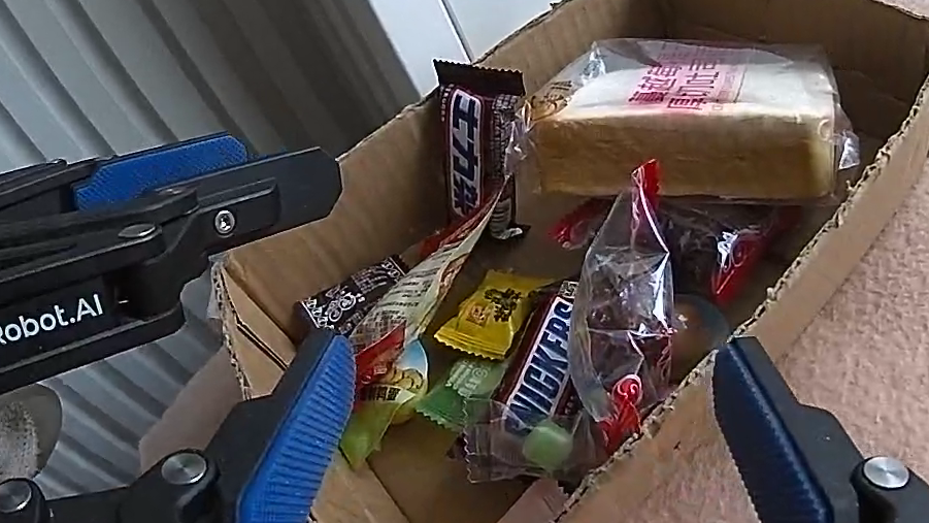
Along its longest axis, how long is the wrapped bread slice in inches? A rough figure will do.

4 in

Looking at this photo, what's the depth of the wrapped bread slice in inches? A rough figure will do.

8 in

